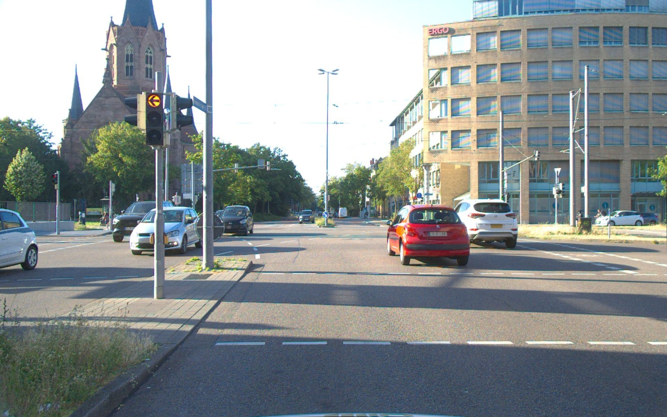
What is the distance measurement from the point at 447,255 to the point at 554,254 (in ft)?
18.1

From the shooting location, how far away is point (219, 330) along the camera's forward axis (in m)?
6.95

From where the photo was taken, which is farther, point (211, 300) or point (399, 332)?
point (211, 300)

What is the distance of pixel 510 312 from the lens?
8.02 metres

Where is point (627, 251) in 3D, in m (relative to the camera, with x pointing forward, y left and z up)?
(18.15, -9.35, -1.43)

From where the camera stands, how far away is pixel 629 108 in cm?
6232

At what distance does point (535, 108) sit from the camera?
6296 centimetres

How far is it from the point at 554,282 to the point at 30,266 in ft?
41.8

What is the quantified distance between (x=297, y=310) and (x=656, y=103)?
66.5 meters

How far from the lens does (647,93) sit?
205 ft

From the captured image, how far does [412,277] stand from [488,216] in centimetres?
773

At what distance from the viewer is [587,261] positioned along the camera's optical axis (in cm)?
1511

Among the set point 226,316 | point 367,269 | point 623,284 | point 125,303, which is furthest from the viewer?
point 367,269

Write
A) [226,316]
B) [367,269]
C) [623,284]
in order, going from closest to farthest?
[226,316] → [623,284] → [367,269]

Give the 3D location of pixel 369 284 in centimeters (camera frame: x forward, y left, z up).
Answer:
(1078, -59, -145)

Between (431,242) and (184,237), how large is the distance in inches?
344

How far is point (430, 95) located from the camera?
6604cm

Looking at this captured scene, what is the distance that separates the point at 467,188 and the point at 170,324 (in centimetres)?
7146

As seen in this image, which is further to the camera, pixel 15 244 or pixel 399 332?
pixel 15 244

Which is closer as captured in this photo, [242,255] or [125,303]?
[125,303]

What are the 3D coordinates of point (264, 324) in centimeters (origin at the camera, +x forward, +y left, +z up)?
(740, 99, -149)

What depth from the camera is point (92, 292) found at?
10091mm

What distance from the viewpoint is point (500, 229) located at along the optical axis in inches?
732
